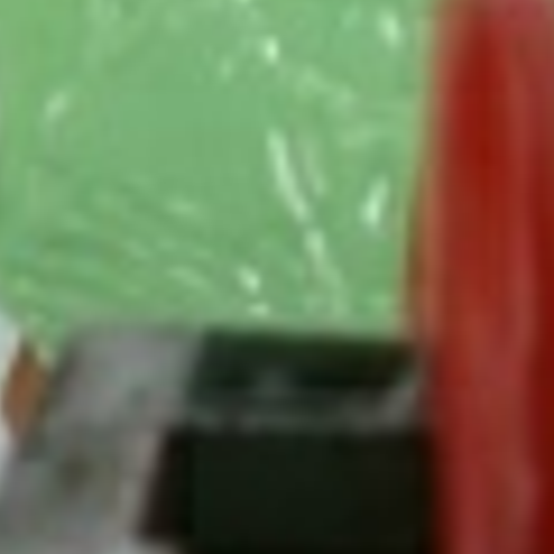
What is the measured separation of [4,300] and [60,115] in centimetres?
2.0

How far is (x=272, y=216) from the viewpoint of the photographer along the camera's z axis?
0.380ft

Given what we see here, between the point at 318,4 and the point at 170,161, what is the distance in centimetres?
2.2

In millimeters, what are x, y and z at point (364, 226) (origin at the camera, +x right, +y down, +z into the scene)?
(7, -4, 110)

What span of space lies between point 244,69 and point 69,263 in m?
0.03

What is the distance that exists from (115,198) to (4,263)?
0.02 metres

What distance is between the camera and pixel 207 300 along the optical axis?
0.402 feet

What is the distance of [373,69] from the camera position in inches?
4.16

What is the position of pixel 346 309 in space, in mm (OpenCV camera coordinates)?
(6, 3, 114)

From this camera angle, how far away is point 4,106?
0.431 ft

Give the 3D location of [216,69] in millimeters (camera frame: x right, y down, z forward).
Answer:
(-5, -17, 116)

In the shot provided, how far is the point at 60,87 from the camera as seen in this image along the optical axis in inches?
4.98

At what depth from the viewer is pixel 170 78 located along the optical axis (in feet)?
0.39

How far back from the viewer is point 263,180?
0.379 ft

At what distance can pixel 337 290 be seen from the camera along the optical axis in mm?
114

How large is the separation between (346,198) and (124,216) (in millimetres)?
24

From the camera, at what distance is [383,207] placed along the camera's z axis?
0.11 metres

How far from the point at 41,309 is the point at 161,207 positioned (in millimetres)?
19
